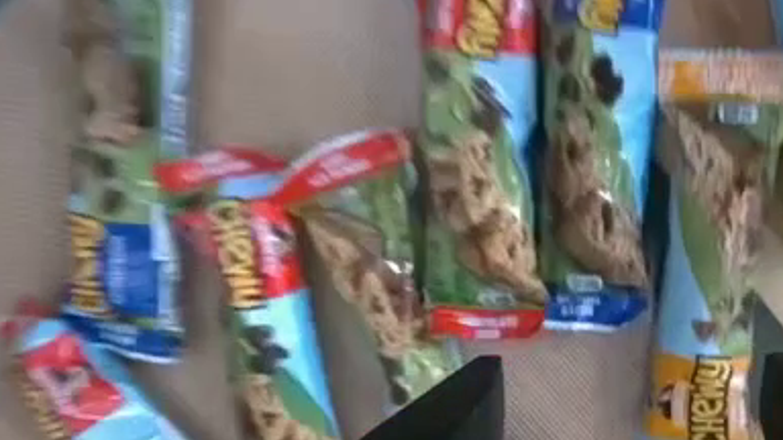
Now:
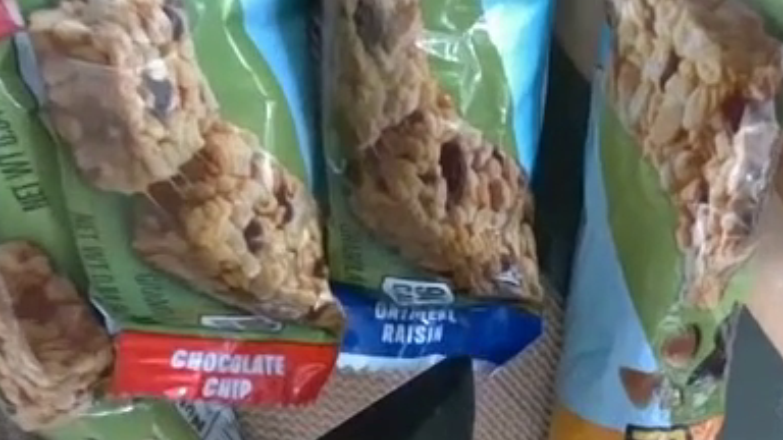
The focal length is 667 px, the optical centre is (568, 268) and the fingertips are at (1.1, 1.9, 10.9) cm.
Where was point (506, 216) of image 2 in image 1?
[630, 241]
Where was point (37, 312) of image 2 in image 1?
[400, 294]
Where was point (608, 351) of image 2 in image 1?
[684, 312]
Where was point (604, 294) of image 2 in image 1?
[681, 280]
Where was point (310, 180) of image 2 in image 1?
[532, 228]
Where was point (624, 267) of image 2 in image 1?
[691, 264]
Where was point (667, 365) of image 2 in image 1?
[717, 317]
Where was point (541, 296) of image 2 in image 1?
[646, 285]
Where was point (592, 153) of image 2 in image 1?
[672, 208]
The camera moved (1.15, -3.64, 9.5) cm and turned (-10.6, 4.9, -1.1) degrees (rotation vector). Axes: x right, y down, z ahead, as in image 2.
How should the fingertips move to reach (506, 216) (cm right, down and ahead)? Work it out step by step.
Match in image 1: (630, 241)
Lens distortion: small
Corrected for the turn = (630, 241) rotated by (10.6, -4.9, 1.1) degrees = (575, 116)
Parallax in y = 116 - 216 = -100 px
Pixels from centre = 116 - 268 = -152 px
Depth = (focal length * move down - pixels from centre * move ahead) / parallax = (667 * (-3.64) - (-152) * 9.5) / (-100) = (-2427.88 - (-1444)) / (-100) = -983.88 / (-100) = 9.8 cm
Right of the camera = (x - centre x) * depth / focal length = (506 - 568) * 9.8 / 667 = -0.9 cm
Down from the camera = (y - centre y) * depth / focal length = (216 - 268) * 9.8 / 667 = -0.8 cm
Offset = (right, down, depth) - fingertips = (-0.9, -0.8, 9.8) - (1.1, 1.9, 10.9) = (-2.0, -2.7, -1.1) cm
If I closed now, would that point be between the fingertips? no
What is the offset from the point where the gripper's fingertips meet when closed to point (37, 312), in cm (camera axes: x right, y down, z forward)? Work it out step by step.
Match in image 1: (400, 294)
Lens distortion: small
Corrected for the turn = (400, 294) rotated by (10.6, -4.9, 1.1) degrees = (336, 165)
Parallax in x = 336 - 37 = 299 px
Pixels from centre = 336 - 568 = -232 px
Depth = (focal length * move right - pixels from centre * move ahead) / parallax = (667 * 1.15 - (-232) * 9.5) / 299 = (767.05 - (-2204)) / 299 = 2971.05 / 299 = 9.9 cm
Right of the camera = (x - centre x) * depth / focal length = (37 - 568) * 9.9 / 667 = -7.9 cm
Down from the camera = (y - centre y) * depth / focal length = (312 - 268) * 9.9 / 667 = 0.7 cm
Offset = (right, down, depth) - fingertips = (-7.9, 0.7, 9.9) - (1.1, 1.9, 10.9) = (-9.0, -1.2, -1.0) cm
If I closed now, would that point be between the fingertips? no
